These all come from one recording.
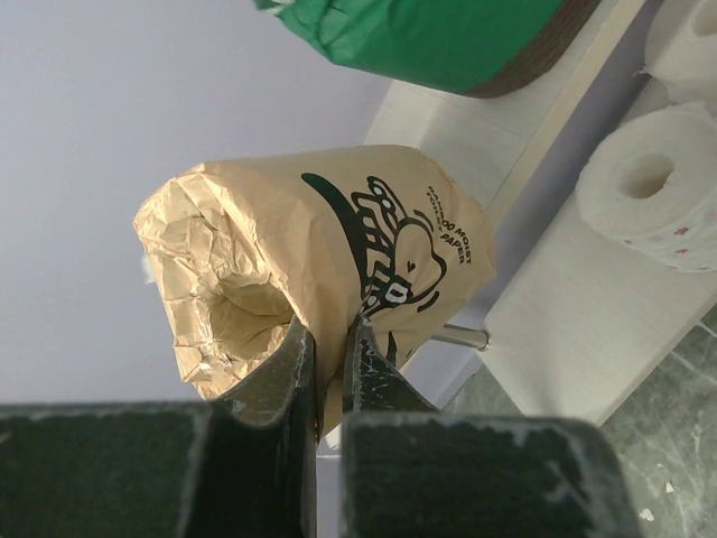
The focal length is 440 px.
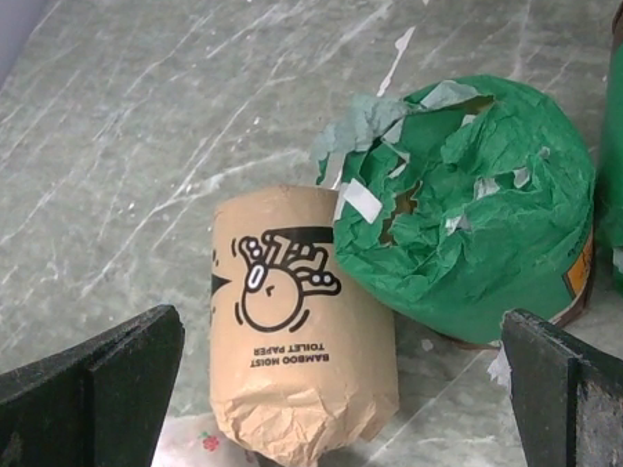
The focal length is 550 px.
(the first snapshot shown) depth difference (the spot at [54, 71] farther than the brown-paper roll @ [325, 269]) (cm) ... 23
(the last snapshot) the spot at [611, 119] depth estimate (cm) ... 24
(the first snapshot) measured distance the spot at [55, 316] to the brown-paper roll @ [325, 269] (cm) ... 47
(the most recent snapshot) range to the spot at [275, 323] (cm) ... 28
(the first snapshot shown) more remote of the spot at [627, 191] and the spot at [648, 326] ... spot at [648, 326]
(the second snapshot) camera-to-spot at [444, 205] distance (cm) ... 22
